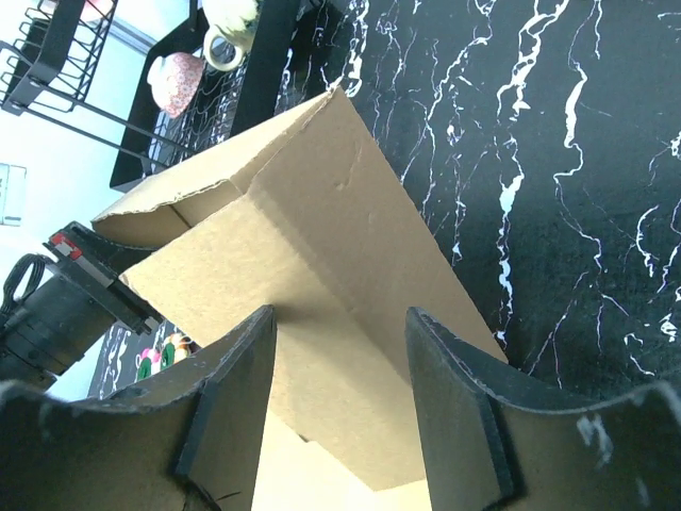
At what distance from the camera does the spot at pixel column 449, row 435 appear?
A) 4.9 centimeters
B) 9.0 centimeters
B
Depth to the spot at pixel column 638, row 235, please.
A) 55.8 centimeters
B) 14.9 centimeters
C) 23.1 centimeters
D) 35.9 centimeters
C
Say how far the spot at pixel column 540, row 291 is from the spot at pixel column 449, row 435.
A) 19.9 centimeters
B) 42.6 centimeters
A
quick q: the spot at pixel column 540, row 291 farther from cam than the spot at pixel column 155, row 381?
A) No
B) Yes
B
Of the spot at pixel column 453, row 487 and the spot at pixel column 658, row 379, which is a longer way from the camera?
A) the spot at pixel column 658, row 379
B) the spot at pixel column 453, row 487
A
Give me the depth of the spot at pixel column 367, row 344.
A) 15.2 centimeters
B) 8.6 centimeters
A
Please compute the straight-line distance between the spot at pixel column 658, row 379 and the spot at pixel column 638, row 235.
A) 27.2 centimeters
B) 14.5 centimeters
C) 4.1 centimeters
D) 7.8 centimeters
D
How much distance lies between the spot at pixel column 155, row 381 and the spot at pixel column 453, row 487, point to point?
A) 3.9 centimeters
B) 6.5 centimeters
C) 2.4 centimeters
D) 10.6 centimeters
B
